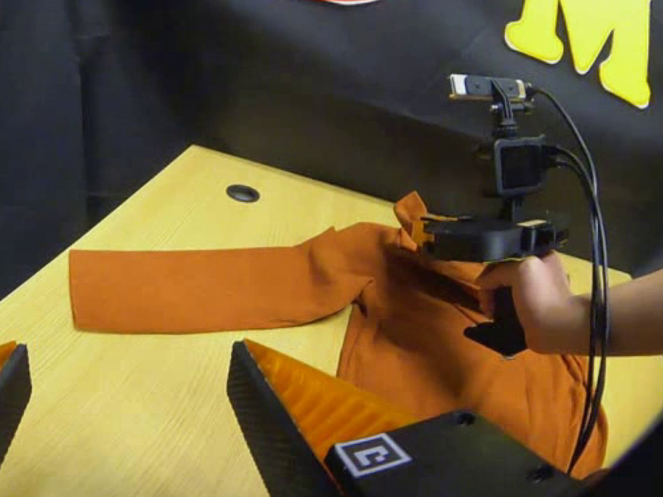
Prompt: how much farther is point column 164, row 336 compared to the wooden table at column 116, row 435
Response: That's about 9.7 centimetres.

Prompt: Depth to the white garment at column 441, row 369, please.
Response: I can't tell, because I don't see any white garment.

Prompt: Depth-wise, which is further back, point column 354, row 122 or point column 355, row 428?
Response: Point column 354, row 122 is further.

Prompt: Tell me the distance between the camera and point column 40, row 420.
Response: Close to 24.0 centimetres.

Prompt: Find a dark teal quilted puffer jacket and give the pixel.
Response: This image doesn't seem to have a dark teal quilted puffer jacket in it.

